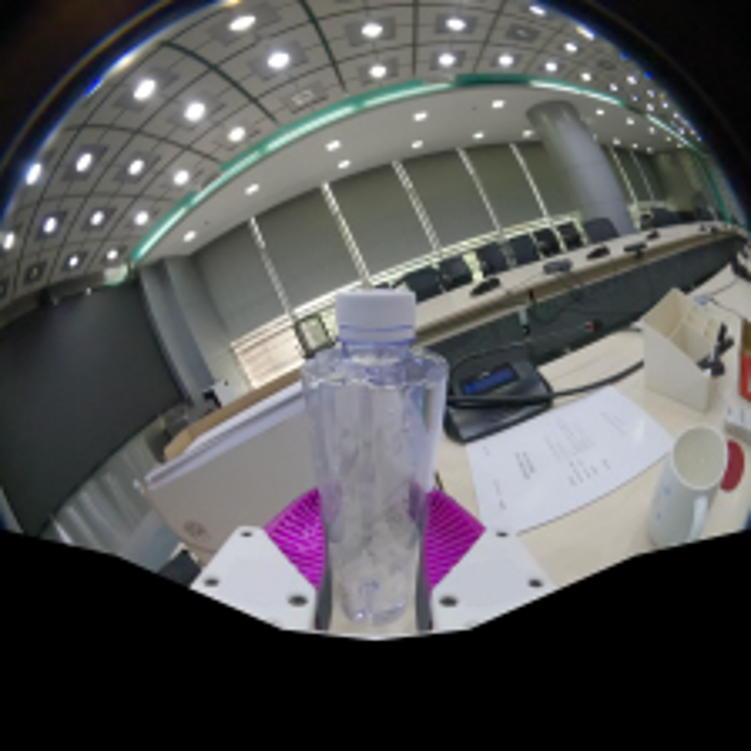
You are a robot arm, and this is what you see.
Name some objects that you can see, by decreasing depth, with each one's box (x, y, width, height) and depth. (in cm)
black office chair: [510, 235, 30, 30], 457.9 cm
black office chair: [439, 258, 34, 34], 457.7 cm
black office chair: [402, 268, 41, 34], 457.6 cm
black office chair: [533, 228, 30, 30], 455.5 cm
black office chair: [557, 221, 26, 30], 452.0 cm
black office chair: [476, 241, 34, 37], 445.6 cm
black office chair: [583, 218, 37, 27], 225.5 cm
white paper sheet: [469, 389, 205, 144], 32.8 cm

